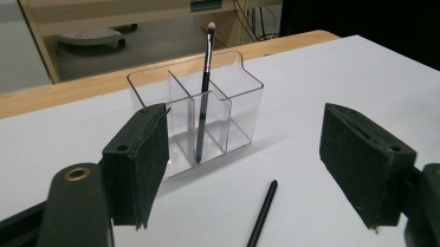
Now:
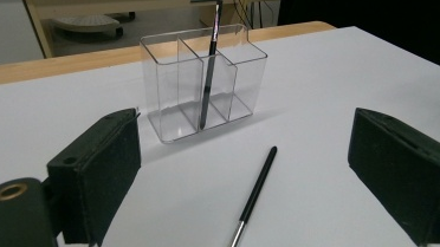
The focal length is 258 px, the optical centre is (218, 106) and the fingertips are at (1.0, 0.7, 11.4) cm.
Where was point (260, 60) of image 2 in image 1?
[256, 91]
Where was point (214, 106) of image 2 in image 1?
[211, 136]
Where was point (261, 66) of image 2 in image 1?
[258, 97]
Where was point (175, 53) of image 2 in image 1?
[166, 90]
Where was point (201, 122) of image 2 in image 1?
[197, 155]
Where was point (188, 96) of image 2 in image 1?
[182, 126]
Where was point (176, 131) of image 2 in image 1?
[171, 167]
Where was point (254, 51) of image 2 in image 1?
[250, 81]
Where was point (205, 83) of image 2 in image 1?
[199, 112]
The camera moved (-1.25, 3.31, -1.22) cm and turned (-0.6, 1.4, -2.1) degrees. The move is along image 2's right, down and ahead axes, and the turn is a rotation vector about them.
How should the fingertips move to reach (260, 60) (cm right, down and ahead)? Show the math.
Same point in image 1: (256, 91)
Lens distortion: small
With the camera's turn undone = (256, 91) rotated by (0.6, -1.4, 2.1) degrees = (250, 90)
Shift in y = 90 − 60 = 30 px
Pixels from centre = 90 − 106 = -16 px
Depth = (focal length × move down − pixels from centre × move ahead) ÷ shift = (258 × 3.31 − (-16) × (-1.22)) ÷ 30 = (853.98 − 19.52) ÷ 30 = 834.46 ÷ 30 = 27.8 cm
Right of the camera = (x − centre x) × depth ÷ focal length = (260 − 218) × 27.8 ÷ 258 = 4.5 cm
Down from the camera = (y − centre y) × depth ÷ focal length = (60 − 106) × 27.8 ÷ 258 = -5.0 cm
Offset = (right, down, depth) − fingertips = (4.5, -5.0, 27.8) − (1.0, 0.7, 11.4) = (3.5, -5.7, 16.4) cm
Between the fingers? no
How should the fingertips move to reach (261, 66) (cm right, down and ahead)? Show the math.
Same point in image 1: (258, 97)
Lens distortion: small
With the camera's turn undone = (258, 97) rotated by (0.6, -1.4, 2.1) degrees = (252, 96)
Shift in y = 96 − 66 = 30 px
Pixels from centre = 96 − 106 = -10 px
Depth = (focal length × move down − pixels from centre × move ahead) ÷ shift = (258 × 3.31 − (-10) × (-1.22)) ÷ 30 = (853.98 − 12.2) ÷ 30 = 841.78 ÷ 30 = 28.1 cm
Right of the camera = (x − centre x) × depth ÷ focal length = (261 − 218) × 28.1 ÷ 258 = 4.7 cm
Down from the camera = (y − centre y) × depth ÷ focal length = (66 − 106) × 28.1 ÷ 258 = -4.4 cm
Offset = (right, down, depth) − fingertips = (4.7, -4.4, 28.1) − (1.0, 0.7, 11.4) = (3.7, -5.1, 16.7) cm
Between the fingers? no
